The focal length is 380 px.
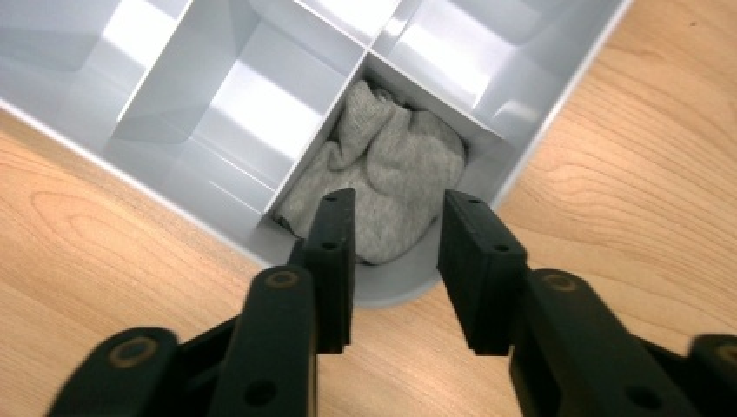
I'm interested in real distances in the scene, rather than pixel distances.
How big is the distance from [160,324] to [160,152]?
96mm

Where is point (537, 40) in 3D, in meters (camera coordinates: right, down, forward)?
(0.080, -0.079, 0.177)

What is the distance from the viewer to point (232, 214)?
131 mm

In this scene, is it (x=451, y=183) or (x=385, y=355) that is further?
(x=385, y=355)

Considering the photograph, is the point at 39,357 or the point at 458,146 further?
the point at 39,357

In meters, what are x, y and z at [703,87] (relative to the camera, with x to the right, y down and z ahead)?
(0.175, -0.063, 0.196)

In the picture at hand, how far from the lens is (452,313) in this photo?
0.653 ft

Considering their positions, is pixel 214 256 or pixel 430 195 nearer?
pixel 430 195

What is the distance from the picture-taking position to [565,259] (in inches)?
7.83

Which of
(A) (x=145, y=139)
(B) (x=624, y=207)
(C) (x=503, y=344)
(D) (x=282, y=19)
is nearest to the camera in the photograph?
(C) (x=503, y=344)

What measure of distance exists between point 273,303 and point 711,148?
244 millimetres

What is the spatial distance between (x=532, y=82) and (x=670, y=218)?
0.399ft

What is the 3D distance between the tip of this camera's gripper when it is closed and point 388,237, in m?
0.054

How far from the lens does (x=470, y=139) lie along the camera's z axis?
0.157m

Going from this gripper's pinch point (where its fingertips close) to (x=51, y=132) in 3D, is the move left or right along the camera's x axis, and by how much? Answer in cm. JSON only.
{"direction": "left", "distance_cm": 10.2}

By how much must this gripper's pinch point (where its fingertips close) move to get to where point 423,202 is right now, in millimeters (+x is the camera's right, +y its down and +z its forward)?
(15, -9, 52)

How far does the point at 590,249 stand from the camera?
0.199m

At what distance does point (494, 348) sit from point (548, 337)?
0.023m

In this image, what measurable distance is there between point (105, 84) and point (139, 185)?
4.25 inches

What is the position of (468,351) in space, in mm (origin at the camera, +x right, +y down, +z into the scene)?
(54, 77, 201)

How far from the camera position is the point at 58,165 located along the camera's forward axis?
7.40 inches

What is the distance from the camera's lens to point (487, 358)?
201mm

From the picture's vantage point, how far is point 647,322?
20.3 centimetres

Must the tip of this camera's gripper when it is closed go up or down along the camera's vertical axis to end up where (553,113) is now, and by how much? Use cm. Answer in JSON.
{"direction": "up", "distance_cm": 3.5}

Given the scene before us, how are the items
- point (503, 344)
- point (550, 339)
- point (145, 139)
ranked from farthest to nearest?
point (145, 139) > point (503, 344) > point (550, 339)

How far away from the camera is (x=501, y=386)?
203 mm

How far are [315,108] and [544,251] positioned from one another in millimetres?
140
